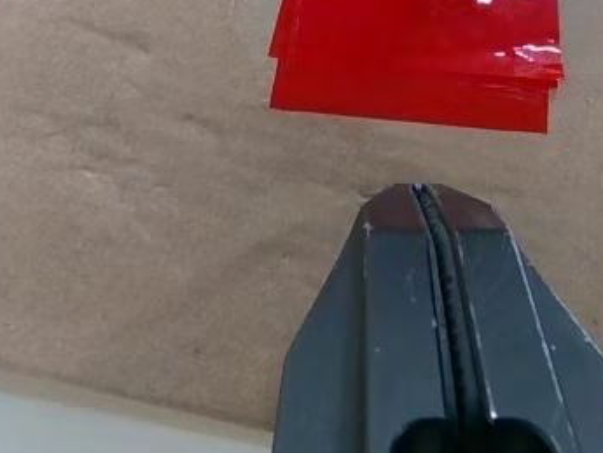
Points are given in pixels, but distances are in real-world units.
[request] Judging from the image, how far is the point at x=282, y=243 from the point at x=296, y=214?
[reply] ~0.5 centimeters
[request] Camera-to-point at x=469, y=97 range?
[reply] The point at x=469, y=97 sits about 11.1 centimeters away.
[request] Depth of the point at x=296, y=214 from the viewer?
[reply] It's roughly 10.3 centimeters from the lens.
